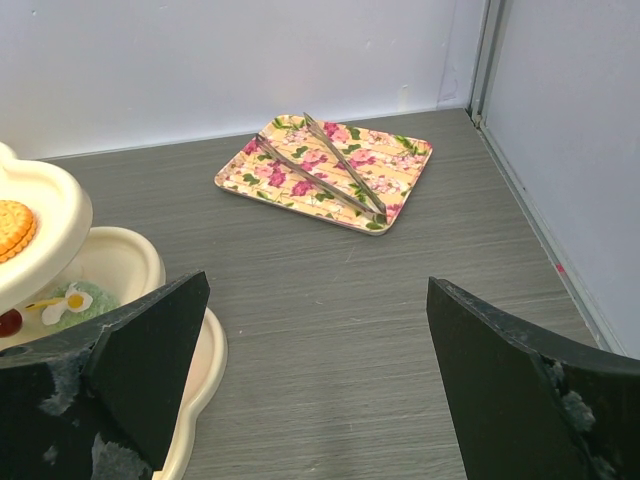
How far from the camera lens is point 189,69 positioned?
0.662 metres

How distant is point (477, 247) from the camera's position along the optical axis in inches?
19.22

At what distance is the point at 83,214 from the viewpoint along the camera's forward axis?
0.776ft

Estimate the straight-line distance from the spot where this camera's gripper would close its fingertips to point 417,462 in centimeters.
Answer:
27.3

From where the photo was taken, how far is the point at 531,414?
0.076 meters

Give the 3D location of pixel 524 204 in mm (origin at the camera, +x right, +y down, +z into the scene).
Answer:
(283, -49, 543)

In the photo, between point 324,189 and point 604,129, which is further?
point 324,189

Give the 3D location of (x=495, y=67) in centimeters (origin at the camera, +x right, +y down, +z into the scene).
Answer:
(29.1, -28.7, 64.8)

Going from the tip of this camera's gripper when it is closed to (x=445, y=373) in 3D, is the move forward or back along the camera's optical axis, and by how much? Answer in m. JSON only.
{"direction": "back", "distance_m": 0.022}

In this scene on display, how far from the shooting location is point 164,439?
114 mm

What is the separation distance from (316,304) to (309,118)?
382 mm

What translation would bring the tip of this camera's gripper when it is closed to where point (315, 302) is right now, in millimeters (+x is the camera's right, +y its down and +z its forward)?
(-4, 56, 310)

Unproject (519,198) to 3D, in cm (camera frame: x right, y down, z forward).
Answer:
(27.9, -5.8, 54.9)

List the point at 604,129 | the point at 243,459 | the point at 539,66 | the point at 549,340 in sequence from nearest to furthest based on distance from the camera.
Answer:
the point at 549,340, the point at 243,459, the point at 604,129, the point at 539,66

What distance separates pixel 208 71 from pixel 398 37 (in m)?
0.325

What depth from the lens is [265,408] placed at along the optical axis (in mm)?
384

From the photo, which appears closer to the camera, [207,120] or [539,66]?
[539,66]

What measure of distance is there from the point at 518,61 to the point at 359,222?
1.124ft

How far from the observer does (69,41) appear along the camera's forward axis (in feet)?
2.032

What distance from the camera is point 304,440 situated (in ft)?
1.182

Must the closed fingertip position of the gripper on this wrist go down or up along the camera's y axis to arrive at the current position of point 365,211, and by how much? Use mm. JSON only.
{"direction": "up", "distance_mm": 57}

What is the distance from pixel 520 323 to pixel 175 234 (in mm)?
533

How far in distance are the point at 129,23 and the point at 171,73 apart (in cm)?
9.1

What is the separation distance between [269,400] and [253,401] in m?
0.016

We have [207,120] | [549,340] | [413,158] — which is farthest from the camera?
[207,120]

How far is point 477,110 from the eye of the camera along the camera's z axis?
71.8 centimetres

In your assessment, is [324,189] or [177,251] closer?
[177,251]
